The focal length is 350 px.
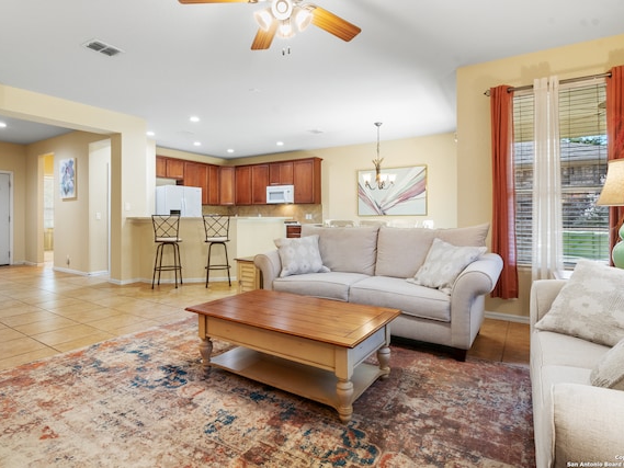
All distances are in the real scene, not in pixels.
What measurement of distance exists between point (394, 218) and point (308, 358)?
5.25 meters

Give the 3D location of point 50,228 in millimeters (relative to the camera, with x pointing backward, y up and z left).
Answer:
(-9893, 155, 7435)

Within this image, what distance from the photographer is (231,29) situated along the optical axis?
2.87 meters

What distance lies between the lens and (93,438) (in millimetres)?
1573

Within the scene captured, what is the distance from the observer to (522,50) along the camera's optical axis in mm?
3293

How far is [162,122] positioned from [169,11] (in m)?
3.28

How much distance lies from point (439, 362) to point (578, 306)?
1.03m

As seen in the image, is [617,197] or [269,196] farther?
[269,196]

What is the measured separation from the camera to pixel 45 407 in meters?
1.83

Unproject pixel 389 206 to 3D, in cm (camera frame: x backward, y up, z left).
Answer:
(-675, 53, -150)

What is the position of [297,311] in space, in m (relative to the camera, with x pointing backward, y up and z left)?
(-2.20, -0.49, 0.09)

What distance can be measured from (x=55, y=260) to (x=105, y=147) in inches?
103

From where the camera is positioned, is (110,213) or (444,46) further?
(110,213)

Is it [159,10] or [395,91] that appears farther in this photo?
[395,91]

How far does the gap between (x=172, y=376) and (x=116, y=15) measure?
8.85ft

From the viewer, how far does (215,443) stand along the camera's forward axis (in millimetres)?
1547

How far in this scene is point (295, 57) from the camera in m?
3.36

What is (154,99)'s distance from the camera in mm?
4549

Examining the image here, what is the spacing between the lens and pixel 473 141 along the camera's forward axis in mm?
3661

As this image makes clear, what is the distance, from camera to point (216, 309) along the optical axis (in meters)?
2.24

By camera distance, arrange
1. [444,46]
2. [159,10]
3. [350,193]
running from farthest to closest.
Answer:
[350,193], [444,46], [159,10]

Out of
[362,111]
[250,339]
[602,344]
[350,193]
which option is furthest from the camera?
[350,193]

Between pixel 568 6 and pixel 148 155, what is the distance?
6700mm
